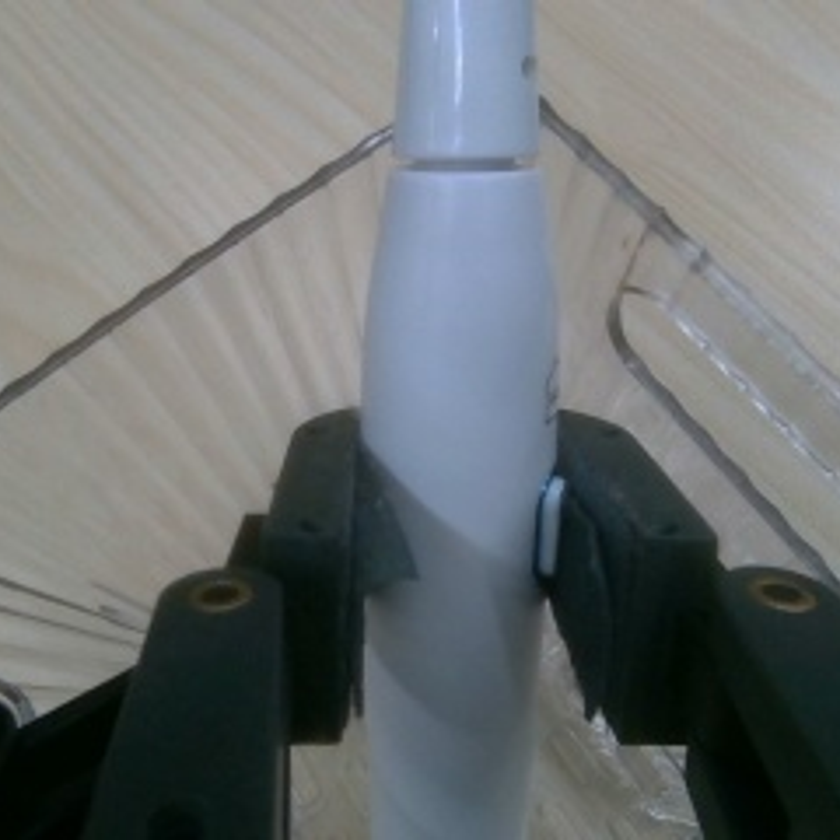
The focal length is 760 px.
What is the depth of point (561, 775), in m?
0.162
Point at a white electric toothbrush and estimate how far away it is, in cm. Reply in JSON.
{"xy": [460, 327], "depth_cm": 8.2}
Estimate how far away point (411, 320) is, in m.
0.083
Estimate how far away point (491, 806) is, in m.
0.103
